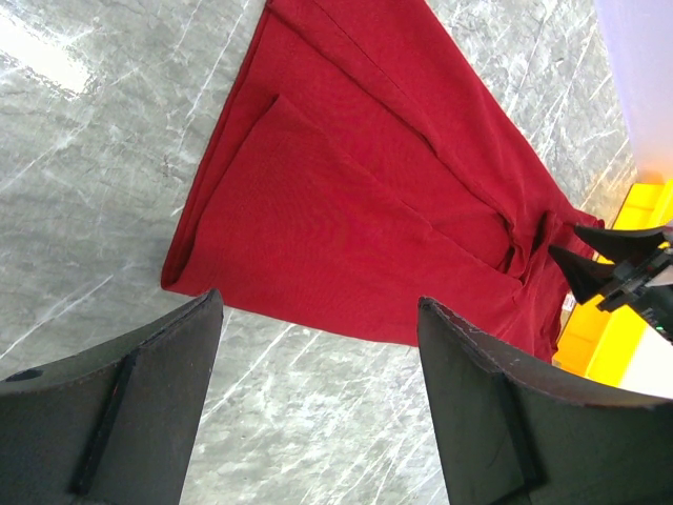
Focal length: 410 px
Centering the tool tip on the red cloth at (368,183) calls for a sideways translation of 3.0 cm to the right.
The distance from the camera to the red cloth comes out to 32.4 cm.
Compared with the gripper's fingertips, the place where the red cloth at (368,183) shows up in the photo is higher.
